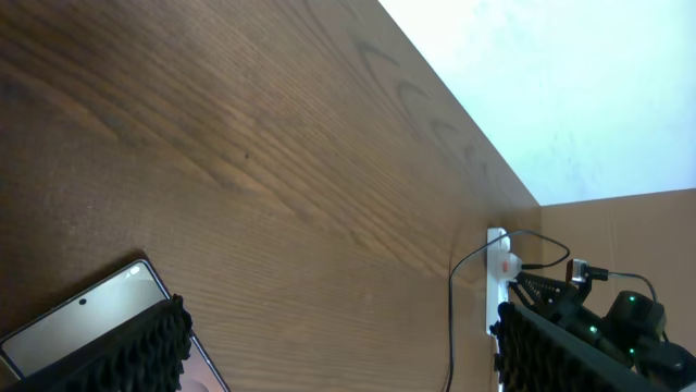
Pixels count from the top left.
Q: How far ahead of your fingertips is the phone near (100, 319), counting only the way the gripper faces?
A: about 87 mm
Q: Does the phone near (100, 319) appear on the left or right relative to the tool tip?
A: left
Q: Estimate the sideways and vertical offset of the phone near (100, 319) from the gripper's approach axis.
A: 152 mm to the left, then 88 mm down
